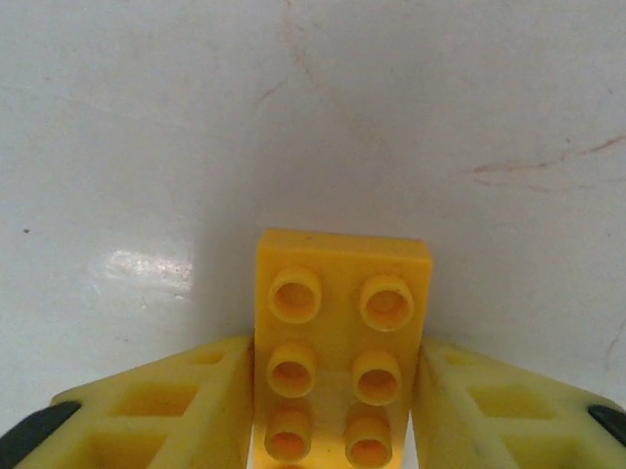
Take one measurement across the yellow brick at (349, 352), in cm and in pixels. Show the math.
Actual size ~ 3.1 cm
Opposite edges: (254, 348), (418, 355)
Size in pixels = sqrt((418 - 254)**2 + (355 - 348)**2) = 164 px
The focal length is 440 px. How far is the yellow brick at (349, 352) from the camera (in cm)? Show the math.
Distance from the camera = focal length * actual size / size in pixels = 440 * 3.1 / 164 = 8.3 cm
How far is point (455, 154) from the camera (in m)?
0.081
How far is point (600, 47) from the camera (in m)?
0.075
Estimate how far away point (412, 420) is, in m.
0.090
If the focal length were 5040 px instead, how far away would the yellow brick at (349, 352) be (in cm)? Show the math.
Distance from the camera = focal length * actual size / size in pixels = 5040 * 3.1 / 164 = 95.3 cm
